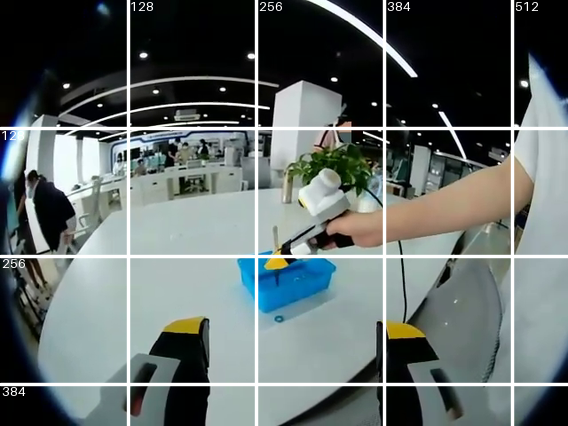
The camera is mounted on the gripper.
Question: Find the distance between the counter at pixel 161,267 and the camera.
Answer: 38.3 centimeters

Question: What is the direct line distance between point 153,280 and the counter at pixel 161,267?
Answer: 5.7 centimeters

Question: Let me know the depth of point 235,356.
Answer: 22.0 centimeters

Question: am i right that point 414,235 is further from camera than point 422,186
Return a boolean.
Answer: false

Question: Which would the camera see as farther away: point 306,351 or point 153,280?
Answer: point 153,280

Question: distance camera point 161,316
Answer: 25.4 centimeters

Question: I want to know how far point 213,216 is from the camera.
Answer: 73.5 centimeters

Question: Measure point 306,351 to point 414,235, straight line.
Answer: 24.0 centimeters

